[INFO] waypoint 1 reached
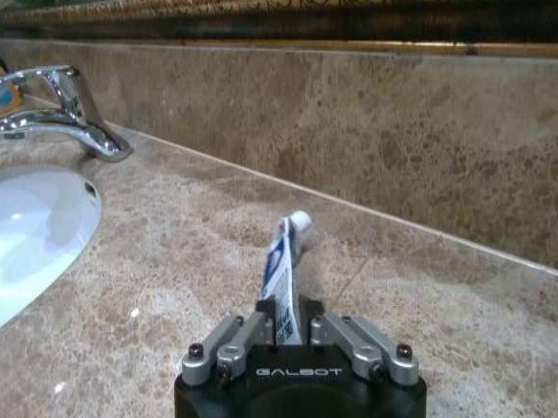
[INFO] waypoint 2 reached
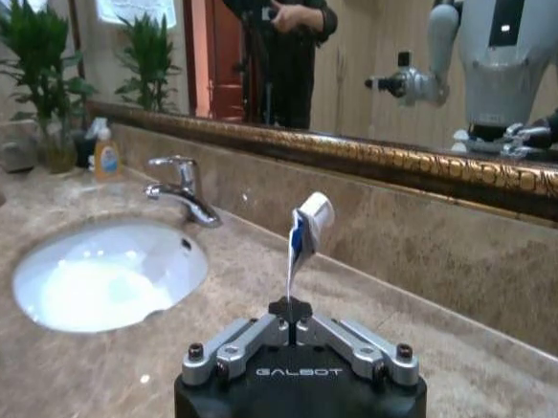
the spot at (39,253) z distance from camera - 617 millimeters.
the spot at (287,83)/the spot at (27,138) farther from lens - The spot at (287,83).
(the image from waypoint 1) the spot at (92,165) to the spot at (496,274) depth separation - 259 millimeters.
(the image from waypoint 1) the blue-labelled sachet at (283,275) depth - 214 millimeters.
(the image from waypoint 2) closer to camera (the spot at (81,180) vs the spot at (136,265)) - The spot at (136,265).
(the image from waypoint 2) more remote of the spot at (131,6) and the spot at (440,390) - The spot at (131,6).
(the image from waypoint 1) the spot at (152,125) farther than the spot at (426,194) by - 256 millimeters.
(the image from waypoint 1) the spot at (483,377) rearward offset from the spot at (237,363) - 77 millimeters.
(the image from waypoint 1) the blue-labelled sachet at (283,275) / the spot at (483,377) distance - 138 millimeters.
